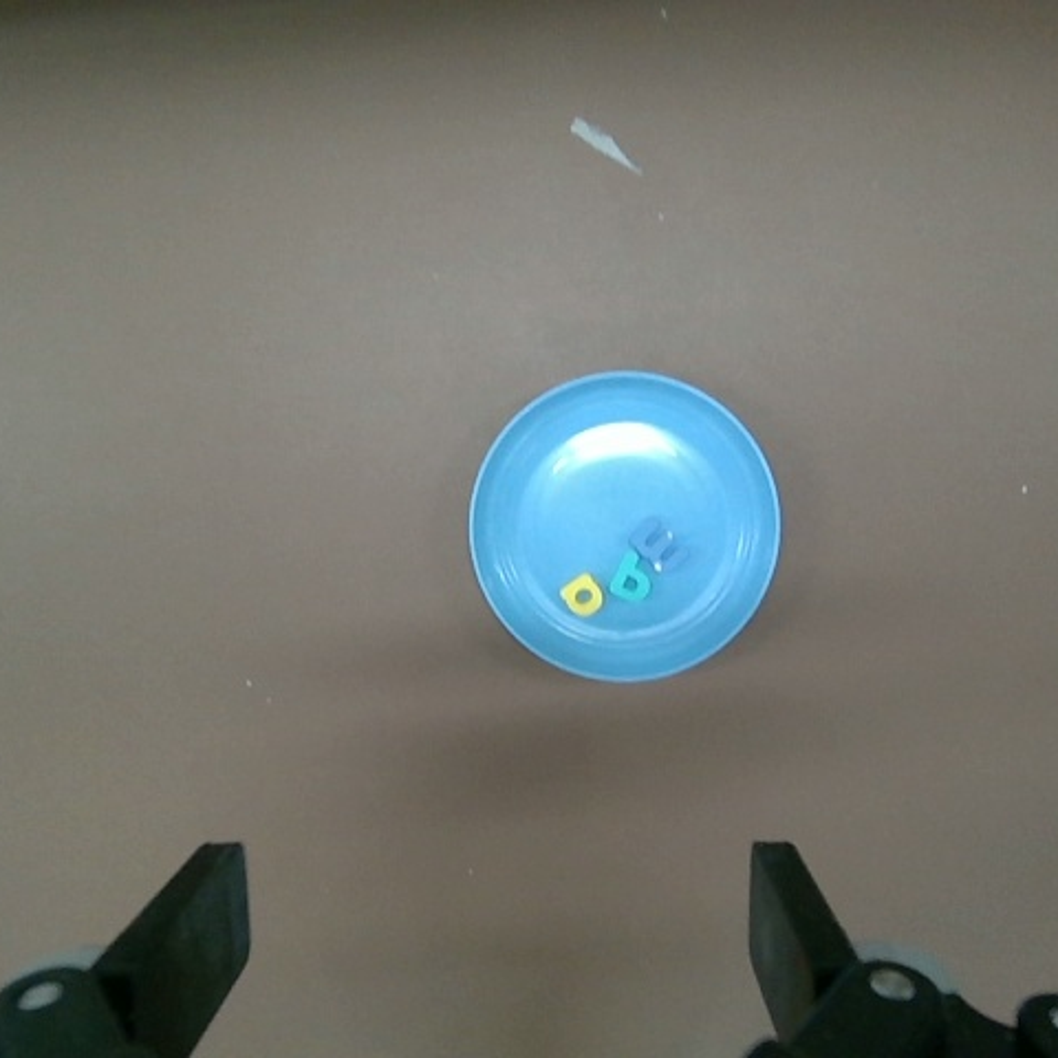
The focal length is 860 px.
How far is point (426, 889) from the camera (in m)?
0.599
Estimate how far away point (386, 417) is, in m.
0.568
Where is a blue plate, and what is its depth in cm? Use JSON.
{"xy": [624, 505], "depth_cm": 56.3}
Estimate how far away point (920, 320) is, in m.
0.550
